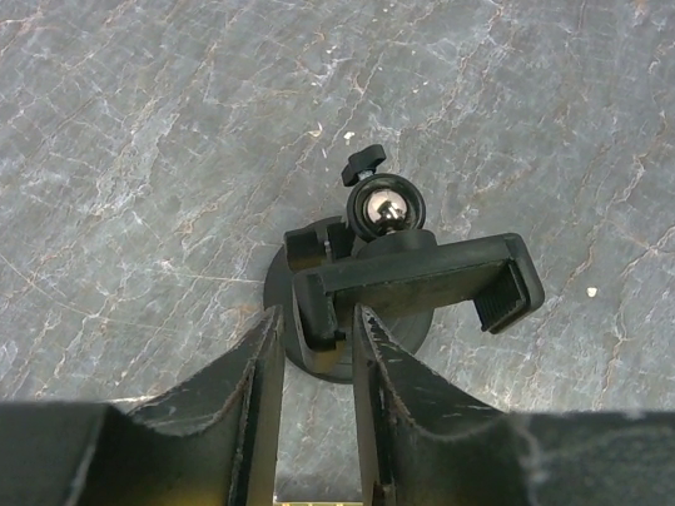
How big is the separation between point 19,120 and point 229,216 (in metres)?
0.180

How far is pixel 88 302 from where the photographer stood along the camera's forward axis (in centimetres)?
32.7

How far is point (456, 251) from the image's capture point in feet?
0.486

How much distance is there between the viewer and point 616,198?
36.1 cm

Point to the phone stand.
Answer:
(416, 278)

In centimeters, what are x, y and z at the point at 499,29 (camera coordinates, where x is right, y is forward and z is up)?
(13.0, 39.7, 18.0)

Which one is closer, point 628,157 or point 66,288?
point 66,288

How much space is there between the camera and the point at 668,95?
385mm

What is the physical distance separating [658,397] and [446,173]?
205mm

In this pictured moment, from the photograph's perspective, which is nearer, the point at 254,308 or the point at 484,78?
the point at 254,308

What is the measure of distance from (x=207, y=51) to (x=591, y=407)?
1.238 ft

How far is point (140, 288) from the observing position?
0.331m

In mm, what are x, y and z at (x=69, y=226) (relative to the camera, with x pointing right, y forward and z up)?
(-190, 341, 19)

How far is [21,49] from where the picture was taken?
378mm

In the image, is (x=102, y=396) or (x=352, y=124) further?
(x=352, y=124)

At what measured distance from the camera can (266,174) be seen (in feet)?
1.170

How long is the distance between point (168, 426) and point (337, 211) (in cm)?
29.1

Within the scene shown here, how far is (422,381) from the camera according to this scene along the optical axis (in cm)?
9.0
